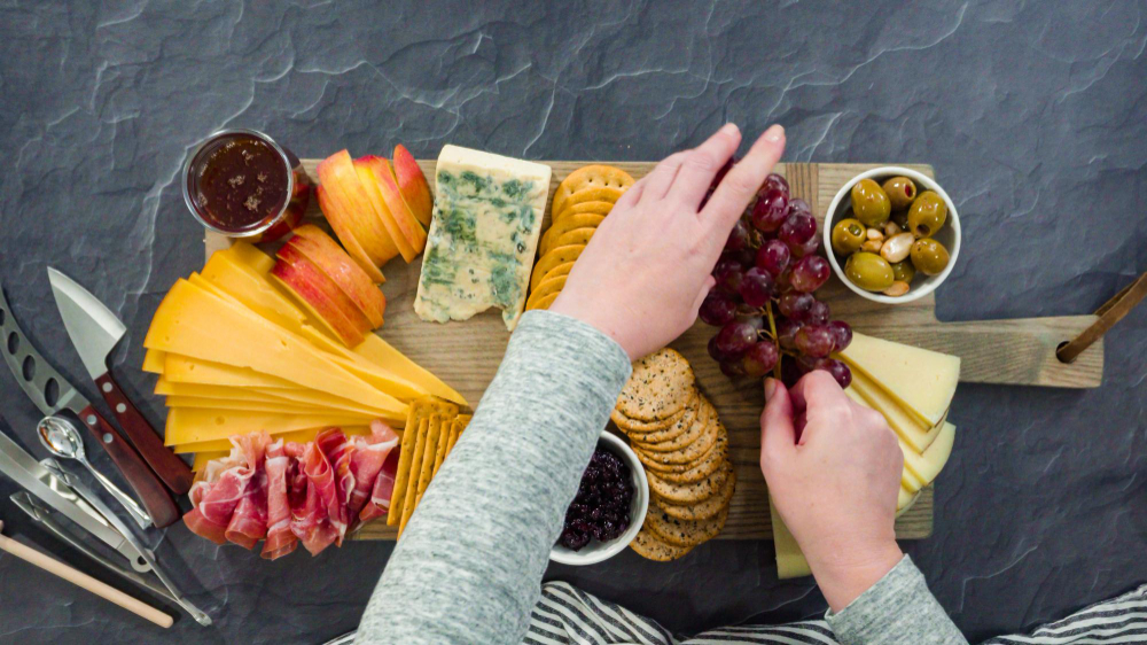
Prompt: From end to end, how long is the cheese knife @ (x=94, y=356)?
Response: Approx. 18.5 cm.

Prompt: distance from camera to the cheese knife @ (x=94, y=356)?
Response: Approx. 58.9 cm.

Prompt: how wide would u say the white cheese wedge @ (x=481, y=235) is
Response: Approx. 7.1 cm.

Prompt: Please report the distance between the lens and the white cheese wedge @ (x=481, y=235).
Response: Approx. 54.3 cm.

